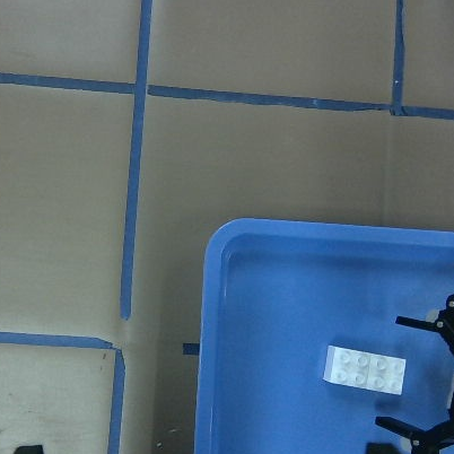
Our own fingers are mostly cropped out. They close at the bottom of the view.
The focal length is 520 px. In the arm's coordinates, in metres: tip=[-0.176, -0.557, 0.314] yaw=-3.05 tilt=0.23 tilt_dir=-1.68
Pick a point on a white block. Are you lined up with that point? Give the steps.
White block: at (350, 367)
Where the gripper would land: (168, 362)
Gap right in the picture ≈ 0.161 m
Gap up in the picture ≈ -0.007 m
Picture right, in the arm's axes = (cos(yaw), sin(yaw)) = (cos(-3.05), sin(-3.05)) = (-0.996, -0.091)
Picture up, in the arm's axes = (-sin(yaw), cos(yaw)) = (0.091, -0.996)
Move = gap right × picture right + gap up × picture up = 0.161 × (-0.996, -0.091) + (-0.007) × (0.091, -0.996) = (-0.161, -0.008) m
Target = tip + move = (-0.176, -0.557) + (-0.161, -0.008) = (-0.337, -0.565) m
Distance to move = √((-0.161)² + (-0.008)²) = 0.161 m
Lined up (within 0.02 m)? 0.161 ≥ 0.02, so no
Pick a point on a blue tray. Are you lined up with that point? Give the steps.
Blue tray: at (295, 288)
Where the gripper would land: (168, 362)
Gap right in the picture ≈ 0.119 m
Gap up in the picture ≈ 0.065 m
Picture right, in the arm's axes = (cos(yaw), sin(yaw)) = (cos(-3.05), sin(-3.05)) = (-0.996, -0.091)
Picture up, in the arm's axes = (-sin(yaw), cos(yaw)) = (0.091, -0.996)
Move = gap right × picture right + gap up × picture up = 0.119 × (-0.996, -0.091) + 0.065 × (0.091, -0.996) = (-0.113, -0.076) m
Target = tip + move = (-0.176, -0.557) + (-0.113, -0.076) = (-0.289, -0.633) m
Distance to move = √((-0.113)² + (-0.076)²) = 0.136 m
Lined up (within 0.02 m)? 0.136 ≥ 0.02, so no
